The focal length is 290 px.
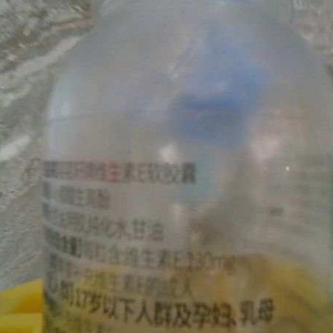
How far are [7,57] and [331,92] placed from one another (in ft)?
0.771

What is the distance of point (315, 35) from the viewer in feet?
0.523

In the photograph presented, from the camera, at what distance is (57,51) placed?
0.219m

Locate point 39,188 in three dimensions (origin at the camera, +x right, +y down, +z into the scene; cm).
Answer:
(-8.7, 1.5, 20.5)

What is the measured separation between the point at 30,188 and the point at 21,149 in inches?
1.17

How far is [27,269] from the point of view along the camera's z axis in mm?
198

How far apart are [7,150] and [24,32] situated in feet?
0.307

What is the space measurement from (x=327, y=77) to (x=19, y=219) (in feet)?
0.710

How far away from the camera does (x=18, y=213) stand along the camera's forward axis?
20.8 cm

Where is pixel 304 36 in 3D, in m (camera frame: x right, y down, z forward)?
(0.080, -0.076, 0.161)

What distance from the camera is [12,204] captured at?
21.0 cm

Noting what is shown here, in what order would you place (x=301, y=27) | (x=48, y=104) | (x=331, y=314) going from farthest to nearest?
(x=48, y=104) > (x=301, y=27) > (x=331, y=314)

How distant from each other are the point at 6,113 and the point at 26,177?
0.055 m

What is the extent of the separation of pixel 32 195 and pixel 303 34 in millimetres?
202

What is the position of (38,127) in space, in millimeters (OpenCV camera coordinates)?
(-91, -28, 214)

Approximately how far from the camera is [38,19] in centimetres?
23.0

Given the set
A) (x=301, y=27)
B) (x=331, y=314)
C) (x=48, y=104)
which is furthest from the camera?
(x=48, y=104)

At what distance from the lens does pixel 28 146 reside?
21.4cm

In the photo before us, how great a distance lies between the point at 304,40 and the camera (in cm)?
16.1

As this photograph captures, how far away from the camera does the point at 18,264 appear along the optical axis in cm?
20.1

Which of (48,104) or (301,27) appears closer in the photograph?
(301,27)

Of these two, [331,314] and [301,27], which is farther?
[301,27]
